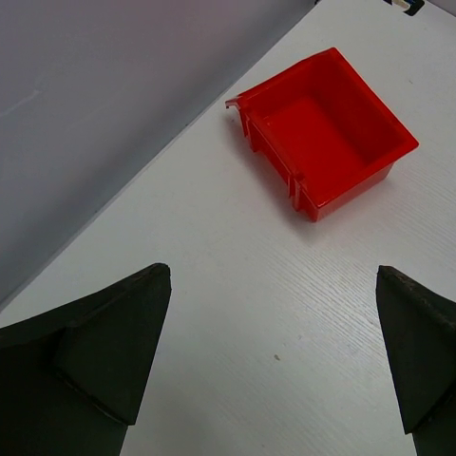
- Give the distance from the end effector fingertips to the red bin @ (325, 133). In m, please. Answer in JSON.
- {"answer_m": 0.327}
